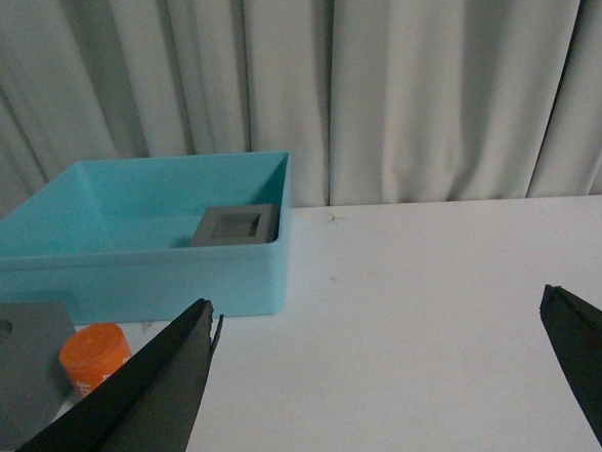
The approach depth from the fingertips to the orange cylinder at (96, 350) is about 14.3cm.
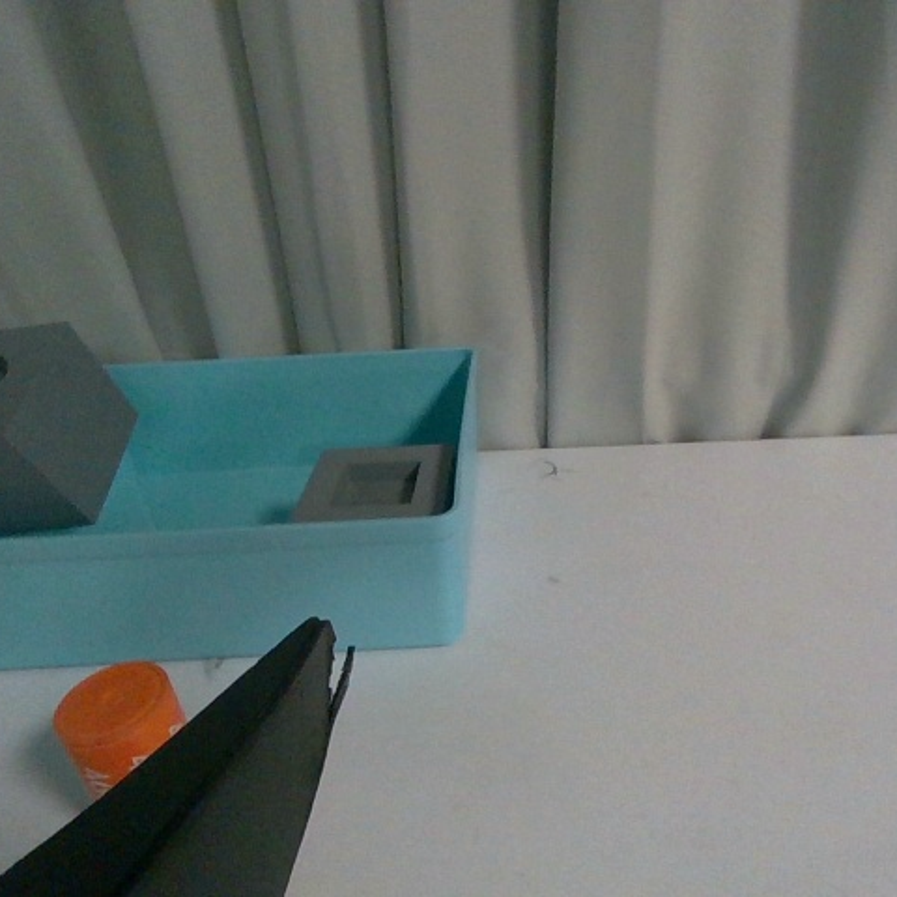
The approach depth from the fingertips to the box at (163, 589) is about 24.3cm.
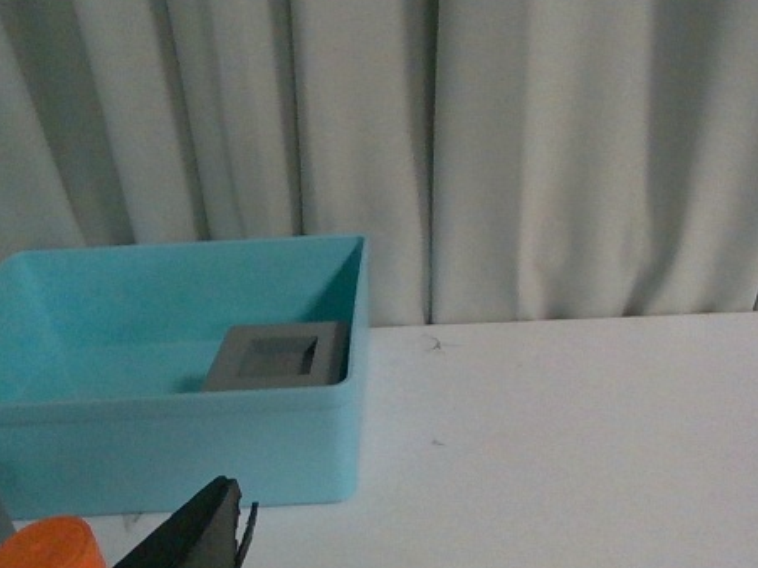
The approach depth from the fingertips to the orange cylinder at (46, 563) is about 14.1cm.
